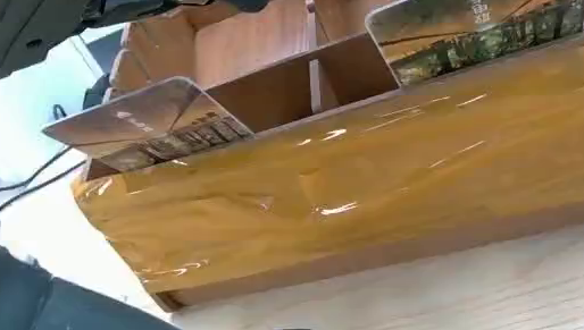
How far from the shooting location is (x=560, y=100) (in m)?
0.132

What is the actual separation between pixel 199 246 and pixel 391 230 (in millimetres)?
73

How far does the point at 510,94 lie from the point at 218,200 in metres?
0.103

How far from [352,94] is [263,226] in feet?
0.191

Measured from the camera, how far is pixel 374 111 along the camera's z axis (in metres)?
0.146

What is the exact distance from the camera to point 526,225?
16.2 cm

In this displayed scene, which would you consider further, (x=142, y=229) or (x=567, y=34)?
(x=142, y=229)

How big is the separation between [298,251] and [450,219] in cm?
5.8

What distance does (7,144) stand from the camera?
1.385 ft

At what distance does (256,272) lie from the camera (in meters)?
0.197

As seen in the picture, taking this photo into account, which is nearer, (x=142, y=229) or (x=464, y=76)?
(x=464, y=76)

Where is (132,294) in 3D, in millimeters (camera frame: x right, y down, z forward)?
(-76, 62, 244)

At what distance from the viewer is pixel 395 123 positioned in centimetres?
14.6

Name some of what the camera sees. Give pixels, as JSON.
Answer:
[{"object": "green-printed card", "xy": [483, 7]}]

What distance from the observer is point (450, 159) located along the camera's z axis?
0.493 ft

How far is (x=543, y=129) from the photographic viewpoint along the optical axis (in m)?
0.139

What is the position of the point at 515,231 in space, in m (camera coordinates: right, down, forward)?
(0.077, 0.023, 0.165)
